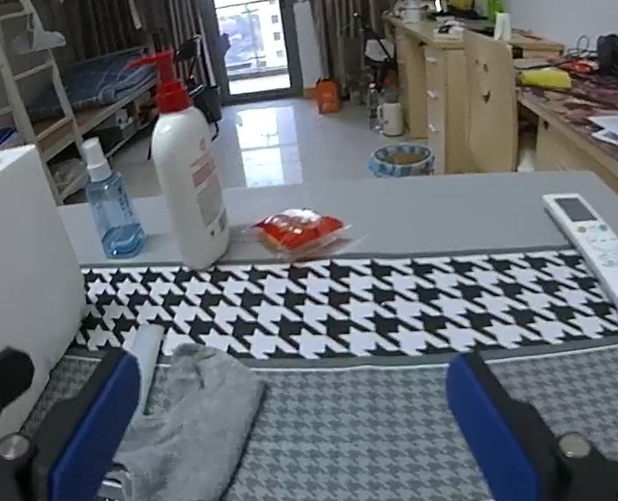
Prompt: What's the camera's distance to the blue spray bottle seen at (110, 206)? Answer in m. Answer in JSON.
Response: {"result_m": 0.420}

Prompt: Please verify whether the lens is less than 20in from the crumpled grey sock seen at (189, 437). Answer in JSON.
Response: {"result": true}

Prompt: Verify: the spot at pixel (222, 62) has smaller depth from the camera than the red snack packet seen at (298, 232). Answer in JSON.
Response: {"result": false}

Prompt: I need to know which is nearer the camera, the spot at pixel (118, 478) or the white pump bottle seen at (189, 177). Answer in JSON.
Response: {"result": "spot at pixel (118, 478)"}

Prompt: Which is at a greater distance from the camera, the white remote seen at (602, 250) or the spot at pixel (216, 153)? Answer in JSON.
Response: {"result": "spot at pixel (216, 153)"}

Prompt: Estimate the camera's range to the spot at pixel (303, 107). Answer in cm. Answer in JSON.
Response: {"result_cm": 356.8}

